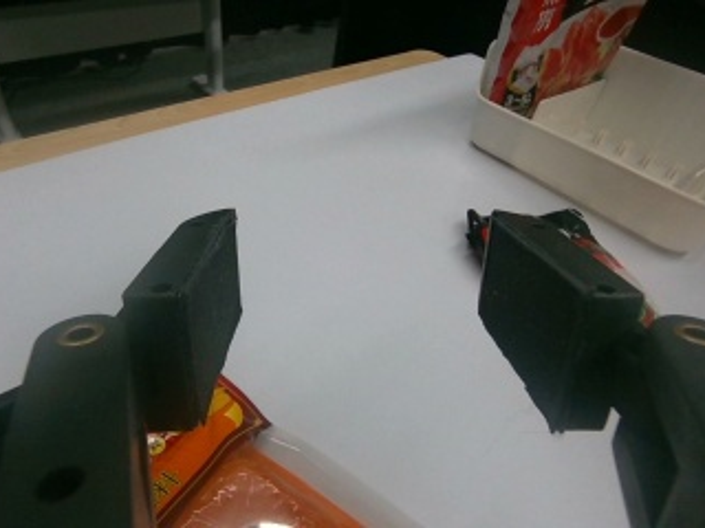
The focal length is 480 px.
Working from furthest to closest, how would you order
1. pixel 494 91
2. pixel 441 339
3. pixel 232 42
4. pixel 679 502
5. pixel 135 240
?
pixel 232 42
pixel 494 91
pixel 135 240
pixel 441 339
pixel 679 502

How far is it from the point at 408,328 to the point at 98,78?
2.080 meters

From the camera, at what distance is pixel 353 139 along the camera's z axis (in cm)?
45.1

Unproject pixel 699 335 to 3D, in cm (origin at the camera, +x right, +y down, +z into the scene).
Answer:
(5.1, 1.1, 7.2)

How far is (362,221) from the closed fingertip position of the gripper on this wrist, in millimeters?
256

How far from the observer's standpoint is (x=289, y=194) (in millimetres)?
373

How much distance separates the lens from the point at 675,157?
45.4 cm

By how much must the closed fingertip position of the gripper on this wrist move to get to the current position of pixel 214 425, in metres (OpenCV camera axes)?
(-0.063, 0.078, 0.107)

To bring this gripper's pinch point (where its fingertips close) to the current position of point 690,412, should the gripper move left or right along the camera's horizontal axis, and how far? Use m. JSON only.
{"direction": "right", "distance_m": 0.040}

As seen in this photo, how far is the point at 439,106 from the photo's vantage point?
0.534 metres

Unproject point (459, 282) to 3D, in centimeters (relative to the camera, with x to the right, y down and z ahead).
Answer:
(7.2, 1.3, 32.7)

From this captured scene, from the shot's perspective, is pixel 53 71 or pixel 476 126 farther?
pixel 53 71

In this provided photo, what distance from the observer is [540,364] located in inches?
3.47

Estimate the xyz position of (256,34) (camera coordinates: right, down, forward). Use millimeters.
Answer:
(-495, -1187, 2440)

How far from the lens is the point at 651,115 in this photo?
0.459 meters

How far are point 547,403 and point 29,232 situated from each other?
33.1 cm

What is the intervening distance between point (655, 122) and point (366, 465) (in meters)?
0.428

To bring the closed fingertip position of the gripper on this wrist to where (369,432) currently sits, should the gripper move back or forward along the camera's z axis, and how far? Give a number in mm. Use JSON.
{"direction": "forward", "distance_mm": 129}

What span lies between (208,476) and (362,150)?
0.319 meters

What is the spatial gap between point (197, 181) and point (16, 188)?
12.7 cm

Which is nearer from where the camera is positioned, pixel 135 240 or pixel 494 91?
pixel 135 240

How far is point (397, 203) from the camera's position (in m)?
0.385

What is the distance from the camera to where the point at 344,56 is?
61.49 inches

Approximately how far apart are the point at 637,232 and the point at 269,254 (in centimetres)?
28.8

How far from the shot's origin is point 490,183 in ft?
1.400

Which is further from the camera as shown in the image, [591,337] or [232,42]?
[232,42]

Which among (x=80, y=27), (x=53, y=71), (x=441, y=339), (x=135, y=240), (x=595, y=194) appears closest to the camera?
(x=441, y=339)
